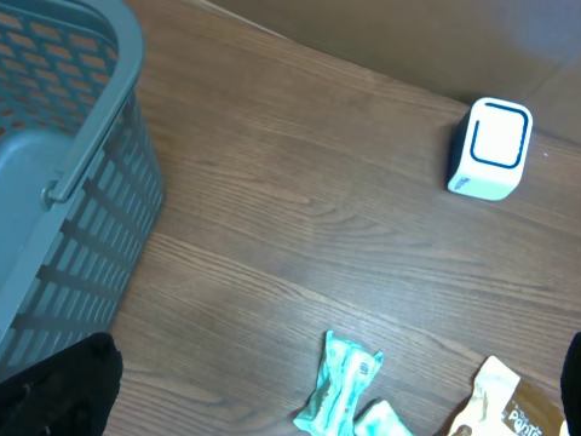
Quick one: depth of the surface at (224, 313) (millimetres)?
Roughly 516 mm.
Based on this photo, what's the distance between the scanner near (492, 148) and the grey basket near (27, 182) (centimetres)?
It comes to 63.9 cm.
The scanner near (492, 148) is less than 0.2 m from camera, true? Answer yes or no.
no
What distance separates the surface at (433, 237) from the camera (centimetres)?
Estimated at 55.6 cm.
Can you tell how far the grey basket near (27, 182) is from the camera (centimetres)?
55.6 cm, roughly.
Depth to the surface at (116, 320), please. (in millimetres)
I'd say 509 mm.
